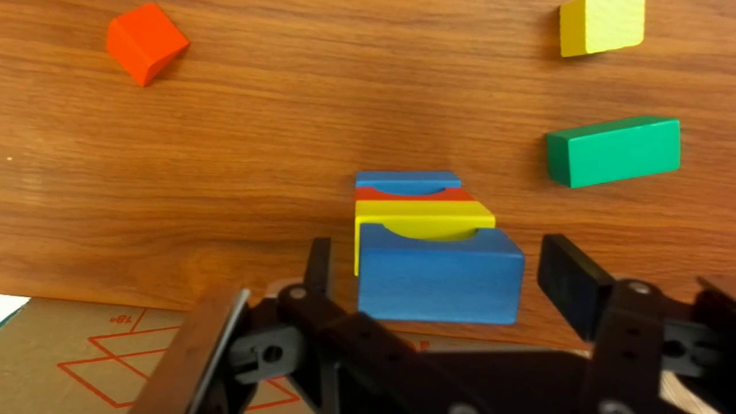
Input: Is point column 292, row 19 farther from the camera than point column 512, row 259?
Output: Yes.
Input: Point column 67, row 168 or point column 324, row 361, farther from camera?
Output: Point column 67, row 168.
Input: Tell me how far into the scene point column 45, row 145 sits, measured from the camera.
Output: Roughly 10.4 in.
Input: Next: point column 149, row 44 or point column 490, row 332, which is closer to the camera?
Output: Point column 149, row 44.
Input: How far is point column 67, row 168 to point column 292, row 19?
Output: Roughly 6.7 in.
Input: How far would I have to move to get from point column 45, row 145 to point column 149, row 44 in a straight line?
Output: Roughly 4.0 in.
